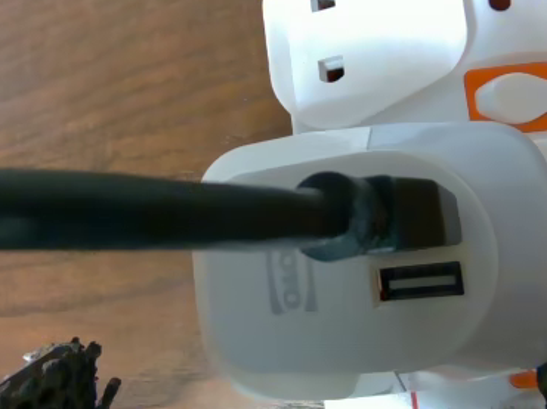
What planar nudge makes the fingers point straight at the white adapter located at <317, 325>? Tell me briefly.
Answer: Move the gripper 0.1 in right and 0.7 in up.
